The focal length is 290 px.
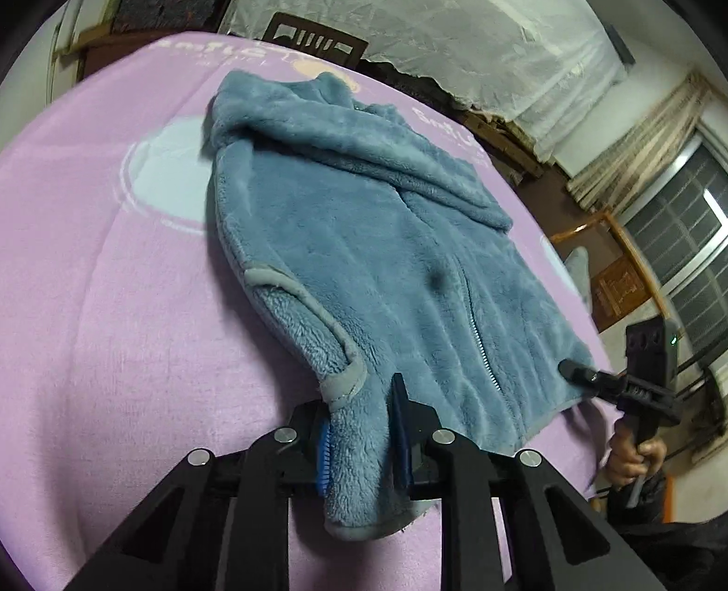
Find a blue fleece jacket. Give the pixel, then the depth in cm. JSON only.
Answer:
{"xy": [374, 253], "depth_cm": 17.4}

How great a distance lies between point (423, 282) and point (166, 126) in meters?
0.244

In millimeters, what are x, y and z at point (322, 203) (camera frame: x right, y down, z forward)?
(-27, -60, 180)

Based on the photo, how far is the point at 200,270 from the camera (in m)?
0.122

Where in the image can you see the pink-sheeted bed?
(94, 281)

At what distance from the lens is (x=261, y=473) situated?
2.38 inches

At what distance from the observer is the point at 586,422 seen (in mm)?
235

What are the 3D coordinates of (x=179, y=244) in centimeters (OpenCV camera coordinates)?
(-9.3, -2.7, 12.3)

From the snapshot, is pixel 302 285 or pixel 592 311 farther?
pixel 592 311

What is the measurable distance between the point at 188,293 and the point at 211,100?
245mm

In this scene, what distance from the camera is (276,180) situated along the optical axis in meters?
0.173

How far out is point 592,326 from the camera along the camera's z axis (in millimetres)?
419

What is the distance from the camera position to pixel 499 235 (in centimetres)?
31.0

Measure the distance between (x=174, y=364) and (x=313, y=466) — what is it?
0.226 ft

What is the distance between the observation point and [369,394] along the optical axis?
10.6 centimetres

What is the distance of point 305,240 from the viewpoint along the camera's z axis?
15.3 cm

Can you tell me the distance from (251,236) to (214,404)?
3.04 inches

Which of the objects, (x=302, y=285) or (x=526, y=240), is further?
(x=526, y=240)

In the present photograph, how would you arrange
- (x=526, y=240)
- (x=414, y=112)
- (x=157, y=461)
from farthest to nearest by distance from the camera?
(x=414, y=112) → (x=526, y=240) → (x=157, y=461)
